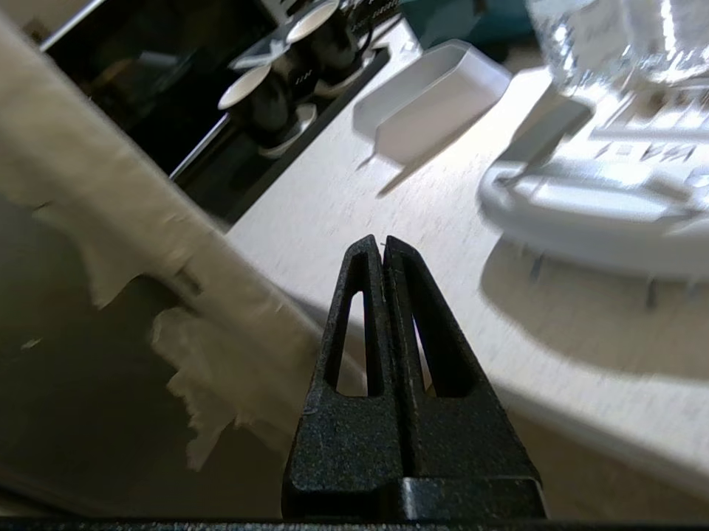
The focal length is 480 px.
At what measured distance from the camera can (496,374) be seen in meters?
0.297

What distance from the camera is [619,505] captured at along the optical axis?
24.8cm

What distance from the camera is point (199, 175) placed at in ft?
2.575

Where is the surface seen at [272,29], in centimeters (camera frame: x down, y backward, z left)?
(-43.0, -85.8, 14.8)

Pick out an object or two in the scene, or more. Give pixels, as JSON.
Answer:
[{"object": "worktop", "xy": [382, 206]}]

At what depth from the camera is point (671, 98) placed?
0.317 metres

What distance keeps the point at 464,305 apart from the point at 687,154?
15.9 centimetres

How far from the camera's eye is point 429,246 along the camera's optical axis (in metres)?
0.401

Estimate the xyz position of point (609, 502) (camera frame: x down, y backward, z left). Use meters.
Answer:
(0.124, -0.250, -0.133)

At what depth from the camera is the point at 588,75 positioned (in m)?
0.390

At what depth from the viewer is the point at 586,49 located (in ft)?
1.260

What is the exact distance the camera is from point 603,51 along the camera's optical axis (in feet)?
1.250
